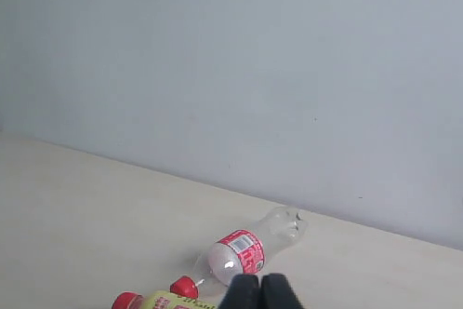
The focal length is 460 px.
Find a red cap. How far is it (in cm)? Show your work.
Location: (185, 287)
Endpoints: (173, 283), (197, 289)
Apparent size = √((197 - 173)² + (289 - 283)²) = 25 px
Real size ≈ 3.0 cm
Depth = focal length · real size / apparent size = 460 · 3.0 / 25 = 55.2 cm
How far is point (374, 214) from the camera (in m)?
0.787
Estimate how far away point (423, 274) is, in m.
0.670
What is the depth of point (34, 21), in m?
0.898
